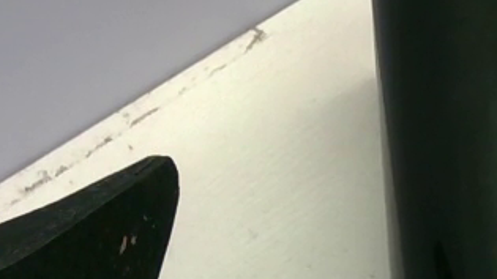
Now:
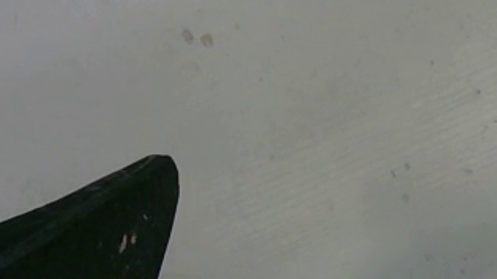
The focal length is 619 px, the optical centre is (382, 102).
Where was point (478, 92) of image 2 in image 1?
out of view
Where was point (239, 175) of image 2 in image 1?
out of view
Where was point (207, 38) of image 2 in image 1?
out of view
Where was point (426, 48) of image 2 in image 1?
out of view
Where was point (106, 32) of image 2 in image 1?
out of view
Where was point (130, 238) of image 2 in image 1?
on the gripper
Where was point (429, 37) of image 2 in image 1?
out of view
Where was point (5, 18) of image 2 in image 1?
out of view
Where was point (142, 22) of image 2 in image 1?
out of view
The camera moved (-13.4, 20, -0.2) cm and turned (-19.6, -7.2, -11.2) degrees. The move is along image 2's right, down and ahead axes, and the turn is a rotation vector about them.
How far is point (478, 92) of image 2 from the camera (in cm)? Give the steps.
In image 1: out of view, so can't triangulate
Depth by eye ~ 31.6 cm
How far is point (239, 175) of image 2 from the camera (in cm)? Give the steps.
In image 1: out of view, so can't triangulate
Depth by eye ~ 32.1 cm
